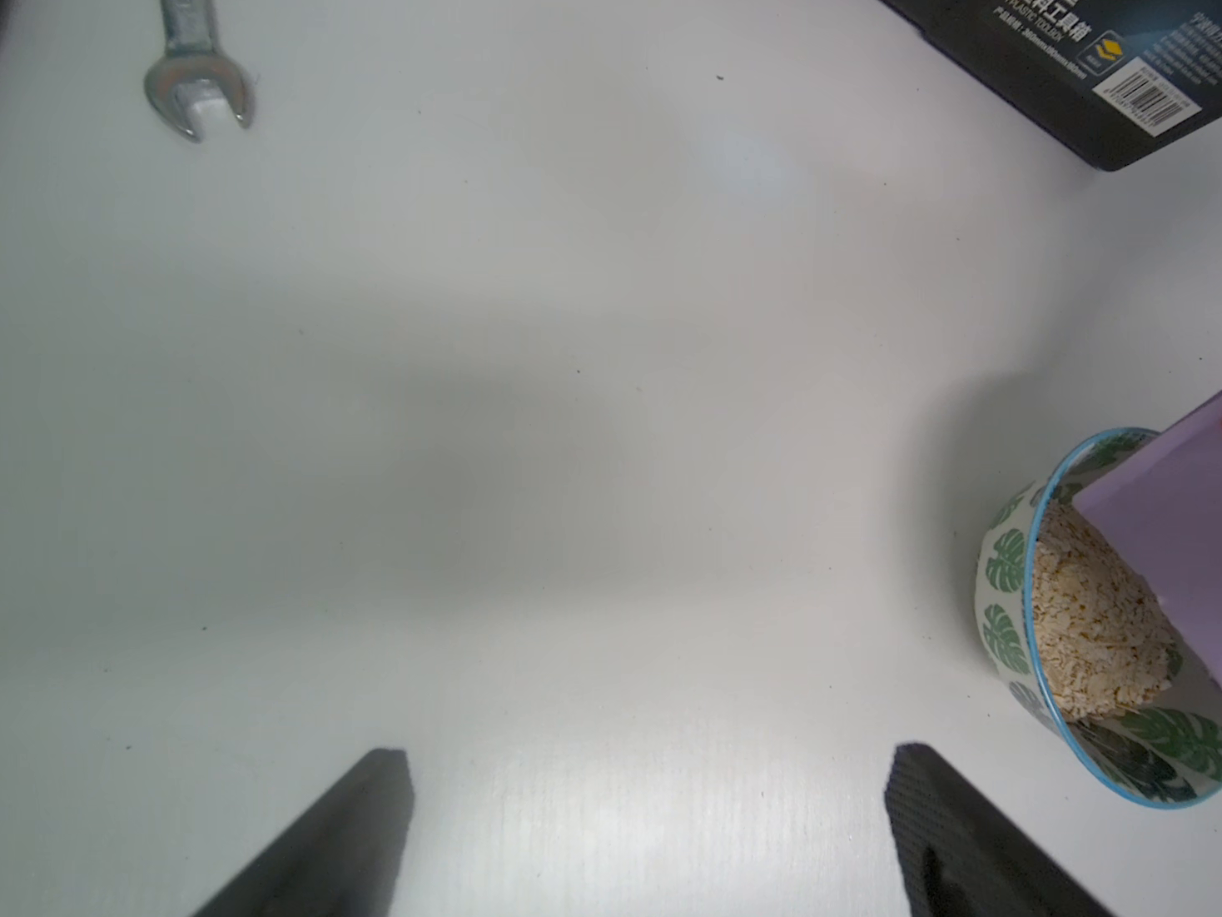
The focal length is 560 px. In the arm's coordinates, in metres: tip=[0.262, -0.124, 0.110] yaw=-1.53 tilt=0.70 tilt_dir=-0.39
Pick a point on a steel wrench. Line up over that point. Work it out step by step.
Steel wrench: pixel (194, 77)
Going straight down, the gripper lands at: (550, 658)
Gap right in the picture ≈ -0.115 m
Gap up in the picture ≈ 0.169 m
Picture right, in the arm's axes = (cos(yaw), sin(yaw)) = (cos(-1.53), sin(-1.53)) = (0.041, -0.999)
Picture up, in the arm's axes = (-sin(yaw), cos(yaw)) = (0.999, 0.041)
Move = gap right × picture right + gap up × picture up = -0.115 × (0.041, -0.999) + 0.169 × (0.999, 0.041) = (0.164, 0.122) m
Target = tip + move = (0.262, -0.124) + (0.164, 0.122) = (0.426, -0.002) m
Length of the move = √(0.164² + 0.122²) = 0.204 m
Lined up to begin with (within 0.02 m)? 0.204 ≥ 0.02, so no
